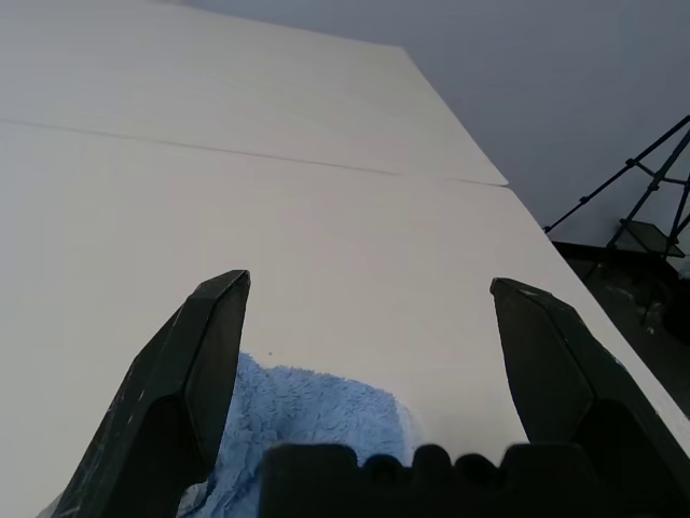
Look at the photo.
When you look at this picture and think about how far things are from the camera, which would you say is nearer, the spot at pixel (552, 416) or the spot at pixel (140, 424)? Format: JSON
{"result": "spot at pixel (140, 424)"}
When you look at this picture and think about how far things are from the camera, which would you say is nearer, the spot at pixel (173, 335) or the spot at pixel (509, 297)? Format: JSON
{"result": "spot at pixel (173, 335)"}
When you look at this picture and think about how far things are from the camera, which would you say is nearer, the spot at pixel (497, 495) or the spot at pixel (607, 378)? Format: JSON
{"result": "spot at pixel (497, 495)"}
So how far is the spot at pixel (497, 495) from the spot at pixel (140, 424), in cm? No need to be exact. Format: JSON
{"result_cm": 5}
